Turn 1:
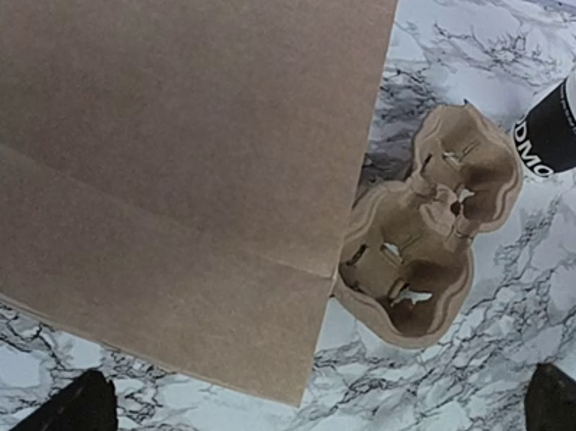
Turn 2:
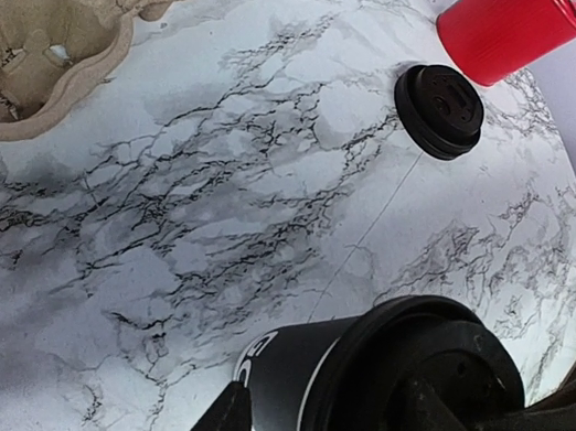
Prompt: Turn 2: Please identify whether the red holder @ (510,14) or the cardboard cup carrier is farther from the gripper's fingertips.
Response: the red holder

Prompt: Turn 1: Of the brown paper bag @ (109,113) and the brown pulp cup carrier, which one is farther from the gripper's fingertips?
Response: the brown pulp cup carrier

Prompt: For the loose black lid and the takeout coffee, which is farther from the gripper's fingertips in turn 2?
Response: the loose black lid

